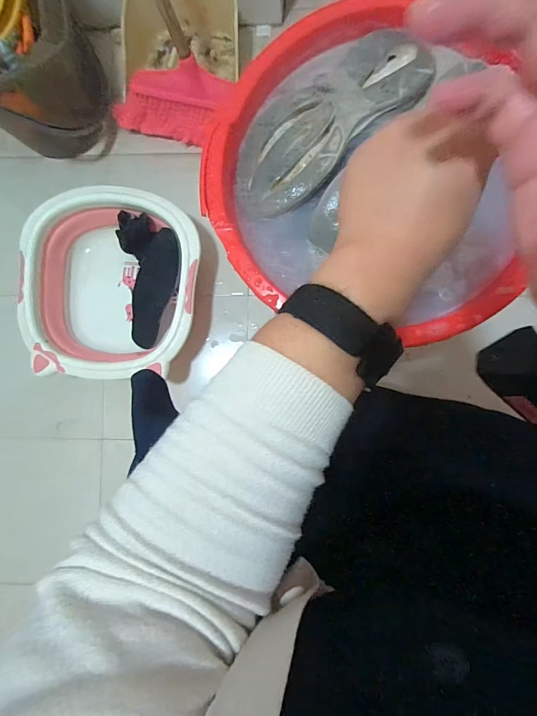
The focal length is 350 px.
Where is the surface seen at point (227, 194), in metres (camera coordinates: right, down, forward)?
(-0.044, -0.179, 0.387)

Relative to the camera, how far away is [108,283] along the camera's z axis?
0.733 m

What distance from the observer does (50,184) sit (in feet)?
2.502

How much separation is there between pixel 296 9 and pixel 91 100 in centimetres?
44.5

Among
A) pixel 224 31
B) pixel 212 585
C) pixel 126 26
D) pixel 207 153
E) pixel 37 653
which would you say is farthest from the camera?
pixel 224 31

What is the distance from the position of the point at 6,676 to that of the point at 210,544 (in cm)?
9.2

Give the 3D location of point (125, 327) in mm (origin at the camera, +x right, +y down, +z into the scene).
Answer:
(-305, -64, 755)

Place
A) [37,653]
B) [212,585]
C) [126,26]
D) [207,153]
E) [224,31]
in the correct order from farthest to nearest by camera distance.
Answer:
[224,31] → [126,26] → [207,153] → [212,585] → [37,653]

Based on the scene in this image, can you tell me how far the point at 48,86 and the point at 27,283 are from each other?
0.343m

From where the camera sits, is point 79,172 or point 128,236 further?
point 79,172

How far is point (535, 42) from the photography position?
0.120m

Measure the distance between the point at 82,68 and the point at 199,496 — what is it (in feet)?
2.619

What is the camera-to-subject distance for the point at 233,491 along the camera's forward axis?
179 mm

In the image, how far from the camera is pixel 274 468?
18.6 cm

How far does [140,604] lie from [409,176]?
0.250m

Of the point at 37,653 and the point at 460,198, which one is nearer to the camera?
the point at 37,653

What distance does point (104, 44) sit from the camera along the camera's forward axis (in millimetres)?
688

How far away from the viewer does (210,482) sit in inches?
7.05

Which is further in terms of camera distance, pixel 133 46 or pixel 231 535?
pixel 133 46

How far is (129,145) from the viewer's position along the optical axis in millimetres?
747

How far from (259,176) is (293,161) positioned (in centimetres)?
3.9

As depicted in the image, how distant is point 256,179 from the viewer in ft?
1.281

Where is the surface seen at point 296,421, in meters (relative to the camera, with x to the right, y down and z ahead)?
(0.015, 0.033, 0.188)
